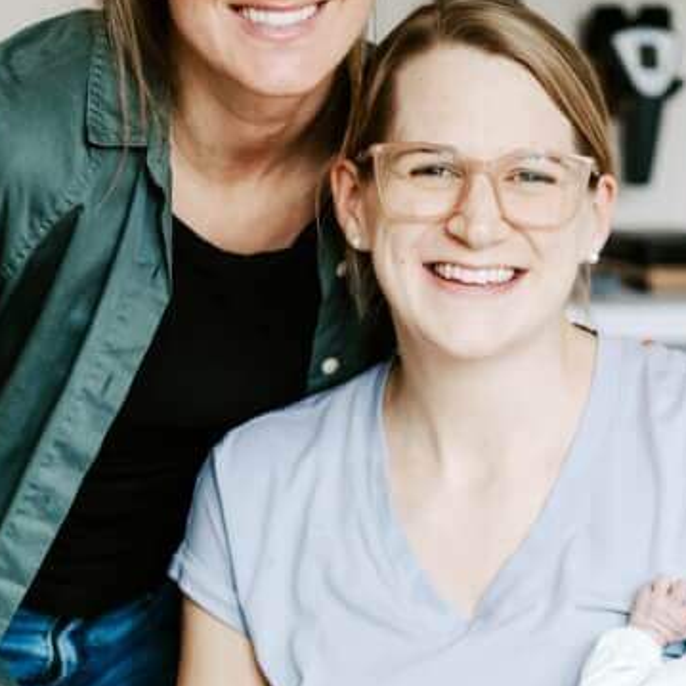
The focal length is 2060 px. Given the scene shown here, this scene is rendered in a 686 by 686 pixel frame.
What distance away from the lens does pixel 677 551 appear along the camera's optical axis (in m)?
1.64

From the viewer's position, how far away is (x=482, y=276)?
1.64 m

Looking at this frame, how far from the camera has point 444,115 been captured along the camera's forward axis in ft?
5.47

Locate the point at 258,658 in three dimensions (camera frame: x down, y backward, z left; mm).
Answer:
(263, -1714, 70)

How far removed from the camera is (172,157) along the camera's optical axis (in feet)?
5.95

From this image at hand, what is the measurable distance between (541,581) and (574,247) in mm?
272

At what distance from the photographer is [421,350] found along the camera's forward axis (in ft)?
5.64

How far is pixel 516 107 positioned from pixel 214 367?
0.38m

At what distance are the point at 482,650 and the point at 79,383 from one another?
1.36 feet

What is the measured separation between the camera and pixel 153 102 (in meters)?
1.76

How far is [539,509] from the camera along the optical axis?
5.55 feet

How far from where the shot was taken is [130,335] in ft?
5.76

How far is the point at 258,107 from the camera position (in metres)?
1.77

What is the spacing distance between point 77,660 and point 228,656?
242 millimetres

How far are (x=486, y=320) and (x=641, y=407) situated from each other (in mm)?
169

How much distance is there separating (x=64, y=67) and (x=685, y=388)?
58 cm

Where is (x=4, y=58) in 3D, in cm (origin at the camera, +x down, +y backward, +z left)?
(-24, -172, 28)

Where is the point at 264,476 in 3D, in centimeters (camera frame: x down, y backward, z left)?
(11, -177, 7)
